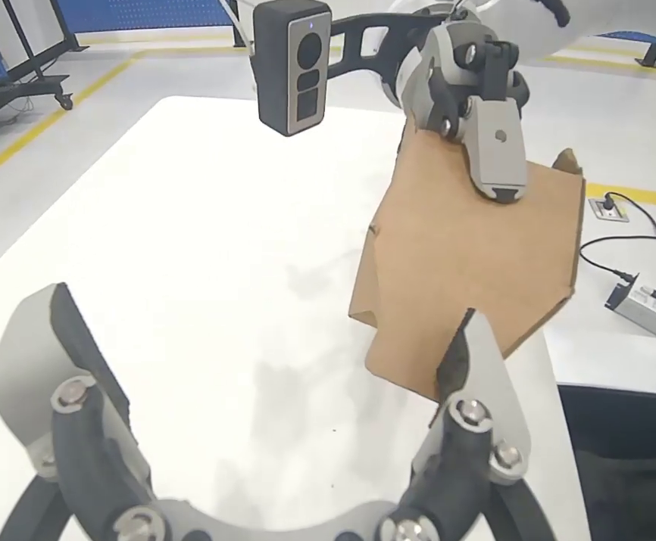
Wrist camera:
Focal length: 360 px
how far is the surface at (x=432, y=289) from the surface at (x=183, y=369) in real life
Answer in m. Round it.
Roughly 0.24 m in a straight line.
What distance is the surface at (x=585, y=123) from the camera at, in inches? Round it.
Looks like 80 in.
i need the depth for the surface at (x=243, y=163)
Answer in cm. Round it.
54 cm, roughly.
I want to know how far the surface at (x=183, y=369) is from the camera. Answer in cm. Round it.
Looks like 30 cm.
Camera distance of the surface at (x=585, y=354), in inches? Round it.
The camera is 26 in from the surface at (x=585, y=354).
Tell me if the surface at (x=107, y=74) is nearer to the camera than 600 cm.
Yes
